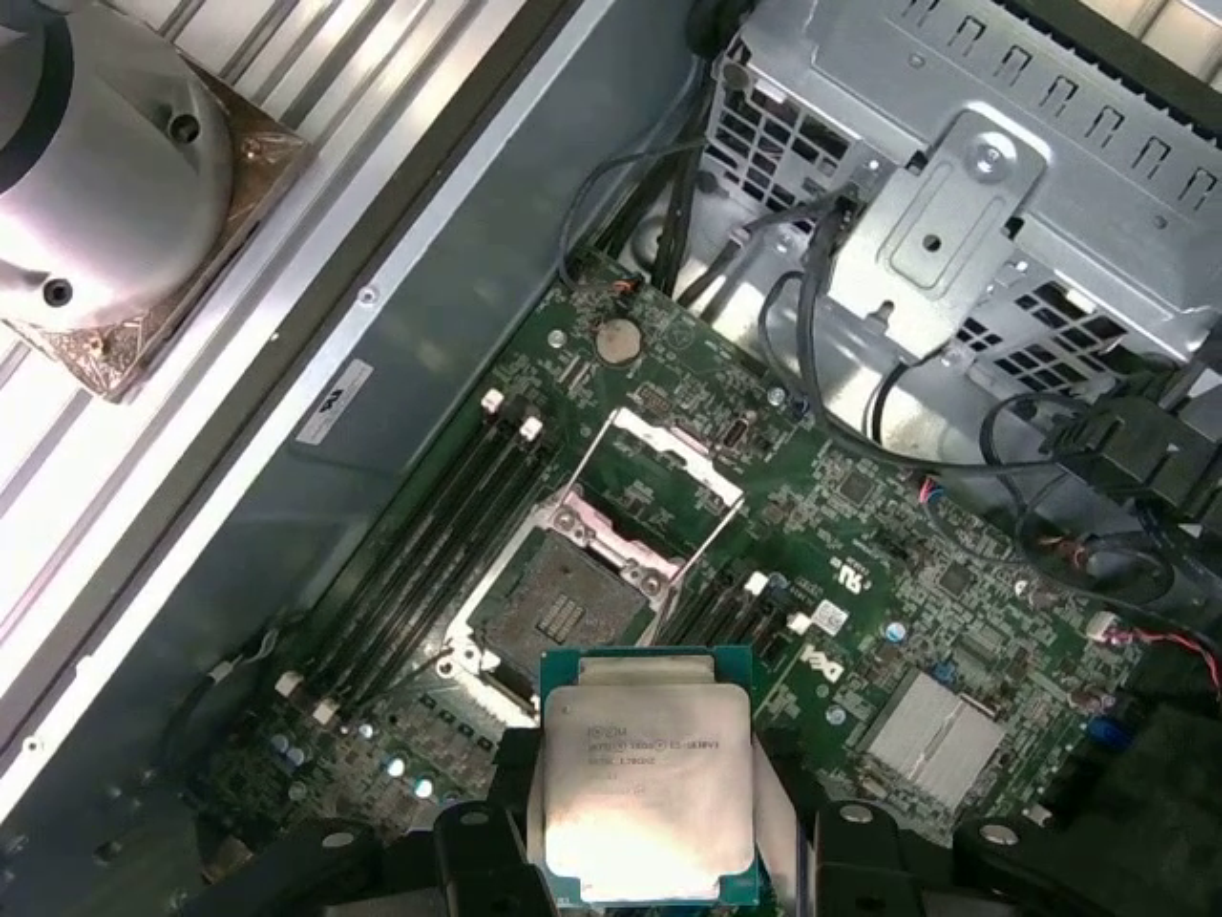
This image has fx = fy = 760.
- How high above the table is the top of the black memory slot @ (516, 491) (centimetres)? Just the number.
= 1.7
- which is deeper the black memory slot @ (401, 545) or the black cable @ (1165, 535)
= black memory slot
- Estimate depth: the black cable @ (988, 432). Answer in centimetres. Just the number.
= 32.1
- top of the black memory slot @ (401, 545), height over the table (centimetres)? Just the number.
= 1.6
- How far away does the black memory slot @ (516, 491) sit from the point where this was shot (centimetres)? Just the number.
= 33.3
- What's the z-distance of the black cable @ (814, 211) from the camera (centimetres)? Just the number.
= 31.3
